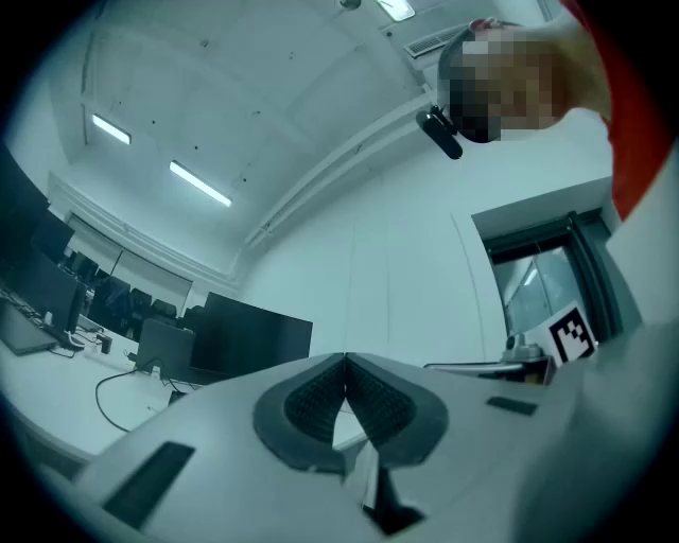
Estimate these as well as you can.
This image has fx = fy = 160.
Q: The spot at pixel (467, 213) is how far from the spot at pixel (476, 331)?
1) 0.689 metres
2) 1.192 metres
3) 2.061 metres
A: 1) 0.689 metres
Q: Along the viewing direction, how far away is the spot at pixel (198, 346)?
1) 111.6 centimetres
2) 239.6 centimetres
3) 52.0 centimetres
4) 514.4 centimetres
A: 3) 52.0 centimetres
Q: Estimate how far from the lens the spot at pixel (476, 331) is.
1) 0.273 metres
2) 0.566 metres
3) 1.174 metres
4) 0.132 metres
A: 2) 0.566 metres
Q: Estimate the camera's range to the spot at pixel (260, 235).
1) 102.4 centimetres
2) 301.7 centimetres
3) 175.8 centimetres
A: 2) 301.7 centimetres
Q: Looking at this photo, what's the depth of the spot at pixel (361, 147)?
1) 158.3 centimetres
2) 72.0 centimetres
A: 1) 158.3 centimetres
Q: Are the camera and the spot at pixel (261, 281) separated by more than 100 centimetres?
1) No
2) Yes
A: 2) Yes
